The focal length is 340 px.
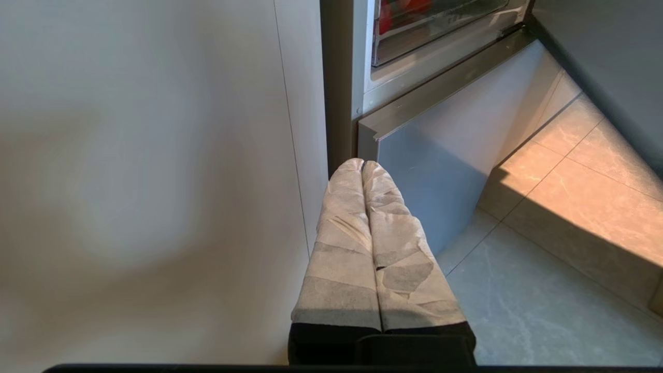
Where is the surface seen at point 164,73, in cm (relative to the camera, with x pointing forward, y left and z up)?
(31.1, 15.4, 11.0)

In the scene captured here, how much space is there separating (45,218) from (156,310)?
221mm

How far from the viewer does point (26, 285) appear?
0.325 m

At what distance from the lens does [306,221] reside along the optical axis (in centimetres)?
63.5

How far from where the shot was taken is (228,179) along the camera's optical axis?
1.438ft

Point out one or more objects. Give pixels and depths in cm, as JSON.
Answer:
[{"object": "white cabinet panel", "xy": [155, 181], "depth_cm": 36.4}]

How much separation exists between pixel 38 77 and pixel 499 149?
1.071 meters

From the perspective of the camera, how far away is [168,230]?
0.411m

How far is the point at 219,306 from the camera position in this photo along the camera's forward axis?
0.581m

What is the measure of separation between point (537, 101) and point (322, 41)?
1.197 m

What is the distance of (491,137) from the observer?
89.2 cm

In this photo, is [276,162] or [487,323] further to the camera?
[487,323]

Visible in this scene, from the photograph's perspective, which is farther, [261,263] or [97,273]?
[261,263]

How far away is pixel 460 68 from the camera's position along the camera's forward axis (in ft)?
2.136

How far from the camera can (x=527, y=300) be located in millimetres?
1132

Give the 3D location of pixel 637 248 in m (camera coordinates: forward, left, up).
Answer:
(1.241, -1.143, -0.213)

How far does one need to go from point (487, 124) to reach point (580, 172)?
102.6 cm

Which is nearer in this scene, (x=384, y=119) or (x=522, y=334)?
(x=384, y=119)
